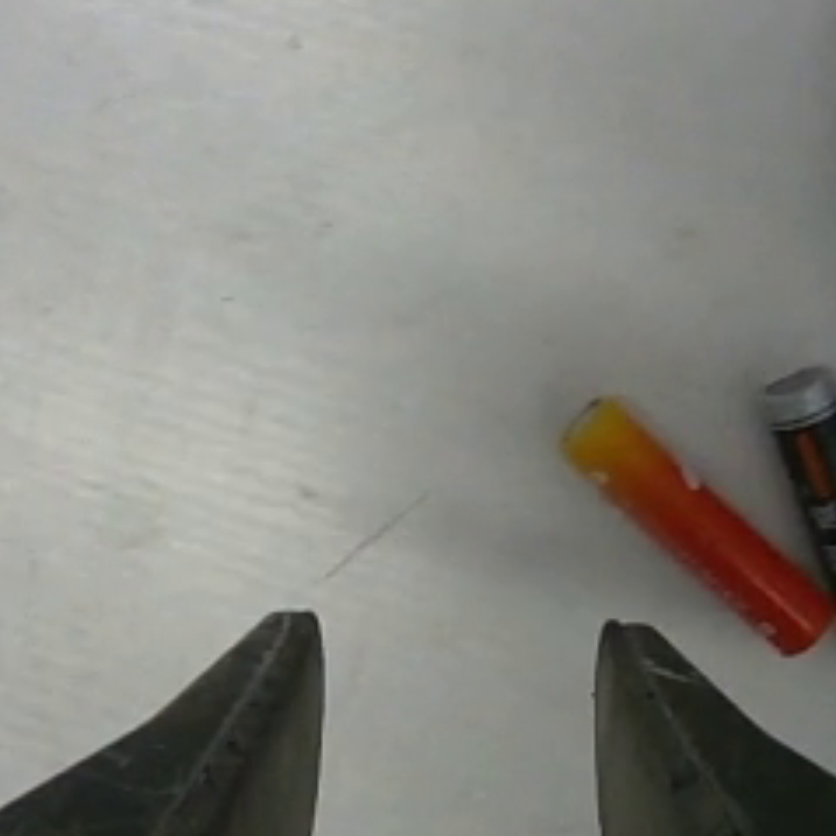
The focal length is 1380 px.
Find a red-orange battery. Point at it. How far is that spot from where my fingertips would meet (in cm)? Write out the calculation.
Where the fingertips would meet: pixel (451, 648), depth ≈ 14.9 cm
Red-orange battery: pixel (606, 442), depth ≈ 17.8 cm
Ahead = object depth - fingertip depth = 17.8 - 14.9 = 2.9 cm
Right of the fingertips ≈ 1.9 cm
Down from the fingertips ≈ -2.3 cm
Total distance = √(ahead² + right² + down²) = √(2.9² + 1.9² + (-2.3)²) = 4.2 cm
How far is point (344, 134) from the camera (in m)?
0.176
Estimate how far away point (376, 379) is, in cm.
18.6
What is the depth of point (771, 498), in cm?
18.7
